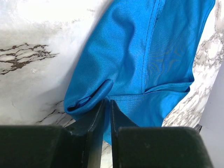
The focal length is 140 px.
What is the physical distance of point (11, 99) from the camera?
98 millimetres

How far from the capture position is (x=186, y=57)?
262 millimetres

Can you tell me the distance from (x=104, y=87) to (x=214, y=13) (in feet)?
0.98

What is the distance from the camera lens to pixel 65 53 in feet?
0.37

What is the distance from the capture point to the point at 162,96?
0.25 metres

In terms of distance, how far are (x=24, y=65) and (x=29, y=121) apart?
48mm

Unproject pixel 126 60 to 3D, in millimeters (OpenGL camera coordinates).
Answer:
(15, 30, -160)

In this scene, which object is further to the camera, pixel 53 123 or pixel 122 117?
pixel 53 123

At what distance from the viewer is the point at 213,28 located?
303 mm

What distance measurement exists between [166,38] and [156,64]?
0.04 metres

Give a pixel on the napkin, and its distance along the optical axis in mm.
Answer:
(140, 52), 169 mm

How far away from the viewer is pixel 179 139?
0.03 m

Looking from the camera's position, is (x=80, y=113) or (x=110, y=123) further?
(x=110, y=123)

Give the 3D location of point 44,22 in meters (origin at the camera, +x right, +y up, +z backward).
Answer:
(-0.048, 0.044, -0.094)

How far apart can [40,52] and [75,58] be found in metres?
0.03

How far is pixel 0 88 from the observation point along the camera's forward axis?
0.09 meters

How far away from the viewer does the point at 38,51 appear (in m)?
0.10
